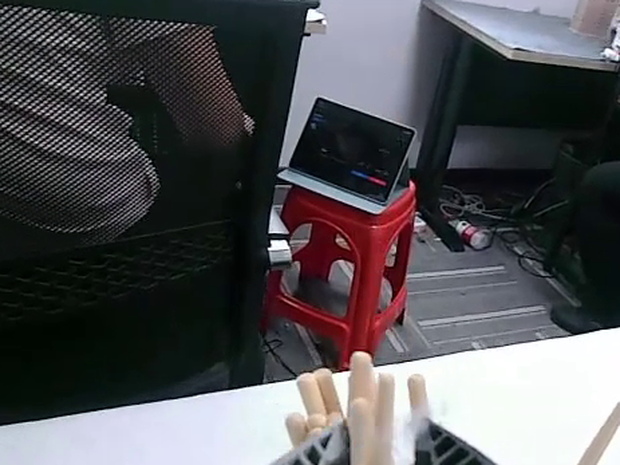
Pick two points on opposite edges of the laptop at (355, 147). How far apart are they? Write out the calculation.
True span ≈ 20.3 cm
Edges: (336, 199), (368, 114)
Span in the image = √((368 - 336)² + (199 - 114)²) = 91 px
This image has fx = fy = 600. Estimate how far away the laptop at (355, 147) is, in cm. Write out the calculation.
Depth = focal length × true span / span in the image = 600 × 20.3 / 91 = 133.8 cm
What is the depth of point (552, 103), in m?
2.267
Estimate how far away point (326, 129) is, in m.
1.357
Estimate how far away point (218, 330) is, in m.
0.739
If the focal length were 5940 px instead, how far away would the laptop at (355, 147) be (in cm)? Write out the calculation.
Depth = focal length × true span / span in the image = 5940 × 20.3 / 91 = 1325.1 cm
